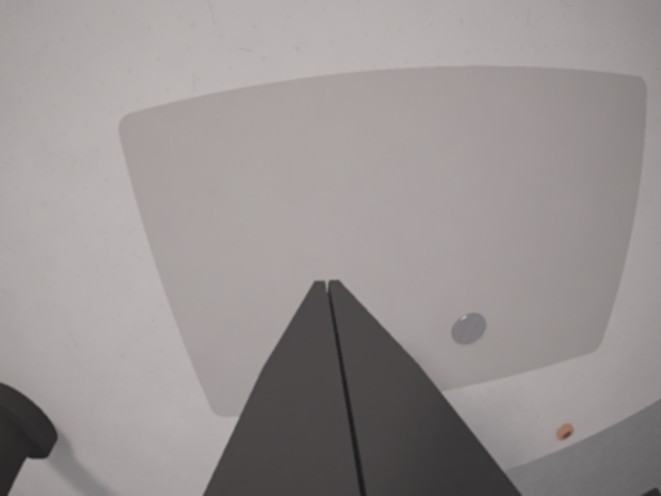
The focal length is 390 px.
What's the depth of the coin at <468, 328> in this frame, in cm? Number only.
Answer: 22.8
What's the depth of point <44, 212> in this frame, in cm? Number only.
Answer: 17.8
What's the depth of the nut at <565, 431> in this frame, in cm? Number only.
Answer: 29.1
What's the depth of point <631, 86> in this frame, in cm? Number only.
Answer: 16.9
